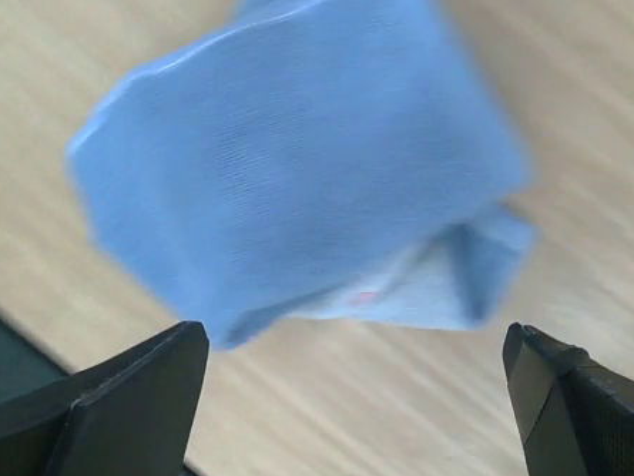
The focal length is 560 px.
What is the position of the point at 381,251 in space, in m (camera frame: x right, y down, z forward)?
(0.024, 0.005, 0.210)

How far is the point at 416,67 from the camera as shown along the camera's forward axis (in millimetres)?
235

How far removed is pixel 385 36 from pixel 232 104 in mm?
69

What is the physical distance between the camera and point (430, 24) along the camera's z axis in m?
0.23

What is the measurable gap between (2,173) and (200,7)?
5.43 inches

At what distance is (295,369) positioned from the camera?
0.29 m

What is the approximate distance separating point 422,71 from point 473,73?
2.1 centimetres

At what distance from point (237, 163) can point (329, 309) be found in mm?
72

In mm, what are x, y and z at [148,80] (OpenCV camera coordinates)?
(-69, -65, 242)

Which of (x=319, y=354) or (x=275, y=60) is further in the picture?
(x=319, y=354)

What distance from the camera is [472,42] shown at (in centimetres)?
25.5

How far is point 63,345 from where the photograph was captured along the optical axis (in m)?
0.31

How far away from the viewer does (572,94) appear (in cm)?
24.7

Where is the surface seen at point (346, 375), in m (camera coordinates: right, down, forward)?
(0.015, 0.070, 0.280)

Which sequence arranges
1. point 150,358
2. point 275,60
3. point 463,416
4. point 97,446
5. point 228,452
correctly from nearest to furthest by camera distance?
point 97,446 → point 150,358 → point 275,60 → point 463,416 → point 228,452

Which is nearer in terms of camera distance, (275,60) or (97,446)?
(97,446)

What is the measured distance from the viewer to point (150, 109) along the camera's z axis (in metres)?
0.24

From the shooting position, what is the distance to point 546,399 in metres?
0.12

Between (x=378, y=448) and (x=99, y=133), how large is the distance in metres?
0.20

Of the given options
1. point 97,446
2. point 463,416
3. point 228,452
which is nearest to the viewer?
point 97,446

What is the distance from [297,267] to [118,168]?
9.6 cm

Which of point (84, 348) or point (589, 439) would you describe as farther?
point (84, 348)

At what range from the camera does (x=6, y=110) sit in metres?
0.31
